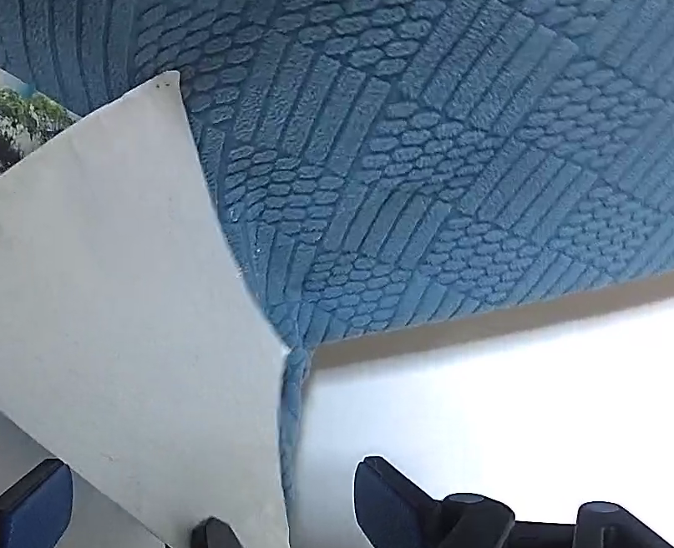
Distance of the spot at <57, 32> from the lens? 20.5cm
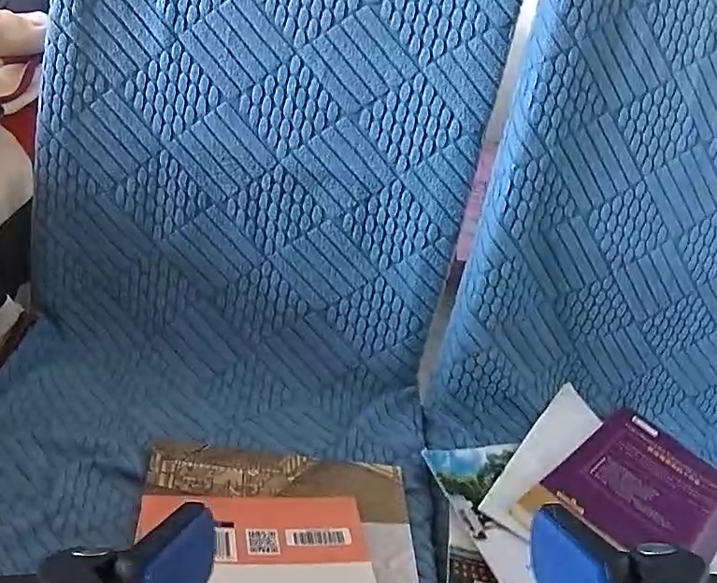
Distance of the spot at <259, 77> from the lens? 51.0cm
